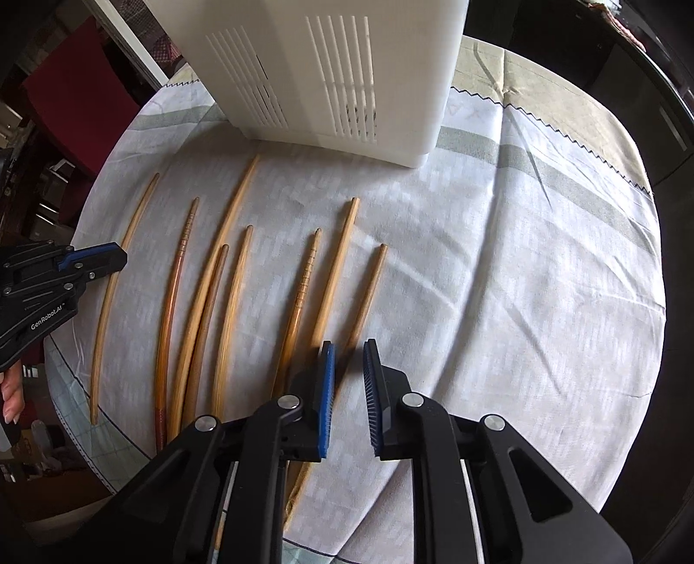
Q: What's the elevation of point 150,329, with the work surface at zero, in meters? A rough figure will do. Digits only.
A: 0.00
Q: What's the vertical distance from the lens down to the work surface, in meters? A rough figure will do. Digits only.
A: 0.13
